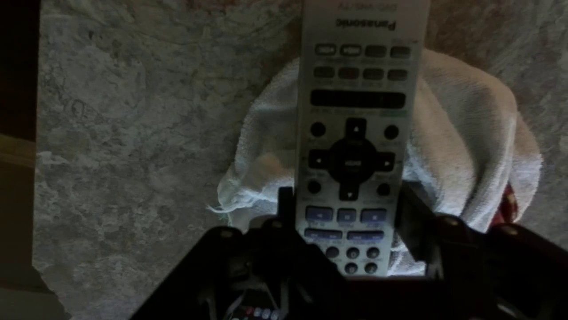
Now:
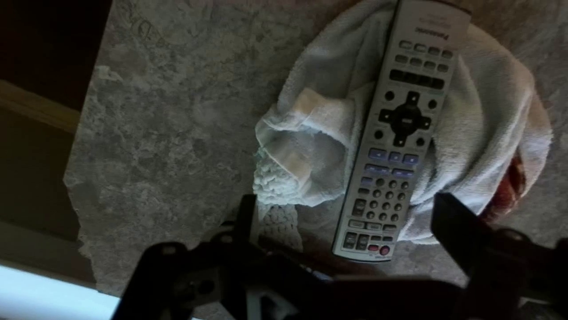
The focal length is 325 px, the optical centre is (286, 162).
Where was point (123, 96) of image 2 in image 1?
[72, 177]
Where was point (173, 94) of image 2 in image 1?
[124, 166]
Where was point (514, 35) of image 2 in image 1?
[490, 45]
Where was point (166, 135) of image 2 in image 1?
[127, 207]
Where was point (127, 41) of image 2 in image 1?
[62, 123]
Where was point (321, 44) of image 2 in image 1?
[268, 100]
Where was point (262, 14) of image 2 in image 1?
[201, 71]
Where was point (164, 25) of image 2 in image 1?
[98, 101]
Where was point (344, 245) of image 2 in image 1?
hidden
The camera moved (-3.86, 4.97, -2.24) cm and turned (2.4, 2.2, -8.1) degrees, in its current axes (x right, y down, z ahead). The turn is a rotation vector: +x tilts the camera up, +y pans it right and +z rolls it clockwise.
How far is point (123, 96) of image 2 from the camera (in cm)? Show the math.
In image 1: (72, 177)
Lens distortion: small
Corrected for the turn = (72, 177) rotated by (-2.4, -2.2, 8.1) degrees = (53, 159)
Shift in x = 53 - 123 = -70 px
Pixels from centre = 53 - 286 = -233 px
Depth = (focal length * move right - pixels from centre * move ahead) / shift = (325 * (-3.86) - (-233) * (-2.24)) / (-70) = (-1254.5 - 521.92) / (-70) = -1776.42 / (-70) = 25.4 cm
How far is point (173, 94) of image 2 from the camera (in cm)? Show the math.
In image 1: (124, 166)
Lens distortion: small
Corrected for the turn = (124, 166) rotated by (-2.4, -2.2, 8.1) degrees = (108, 156)
Shift in x = 108 - 173 = -65 px
Pixels from centre = 108 - 286 = -178 px
Depth = (focal length * move right - pixels from centre * move ahead) / shift = (325 * (-3.86) - (-178) * (-2.24)) / (-65) = (-1254.5 - 398.72) / (-65) = -1653.22 / (-65) = 25.4 cm
